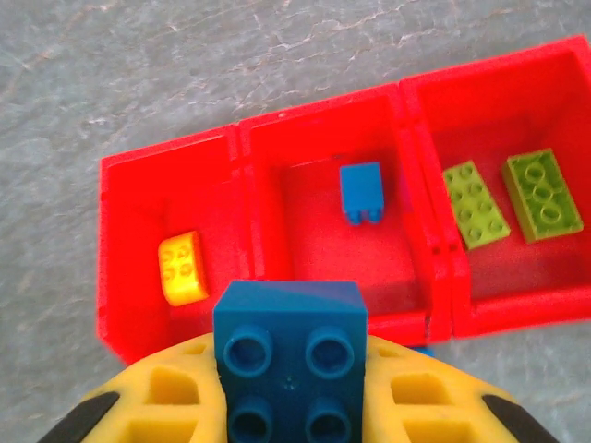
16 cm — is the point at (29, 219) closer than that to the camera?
Nope
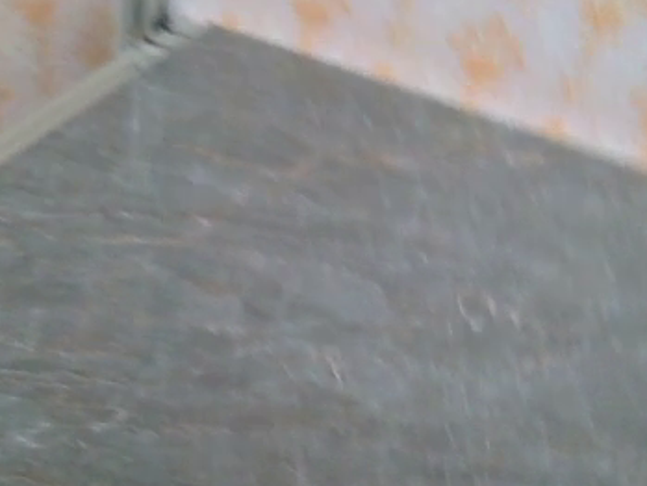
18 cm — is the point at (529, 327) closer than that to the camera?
Nope
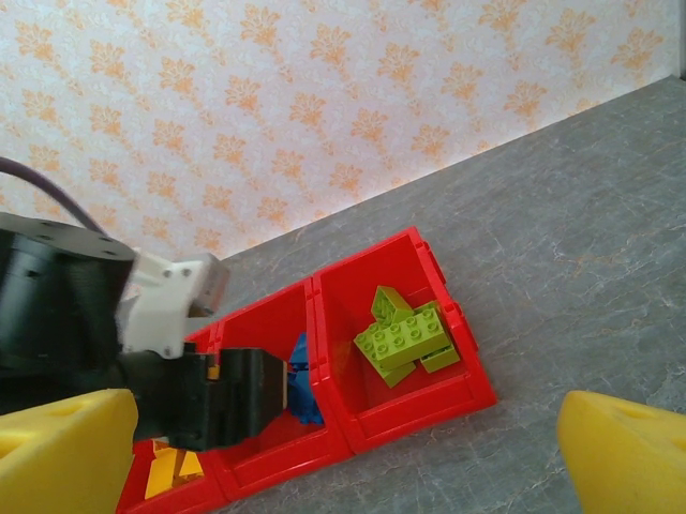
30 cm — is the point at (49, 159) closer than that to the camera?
Nope
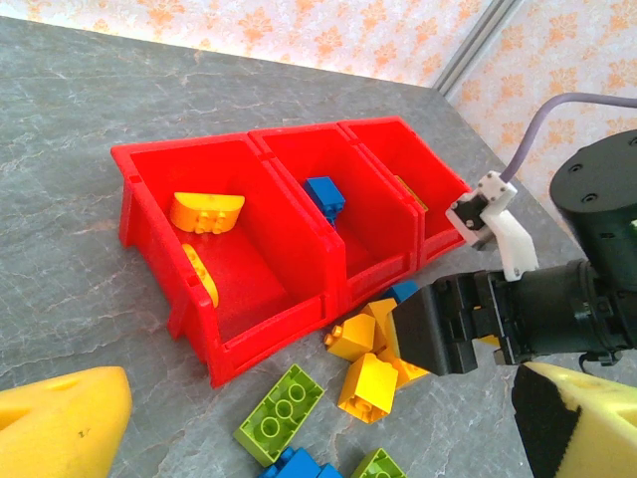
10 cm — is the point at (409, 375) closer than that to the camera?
Nope
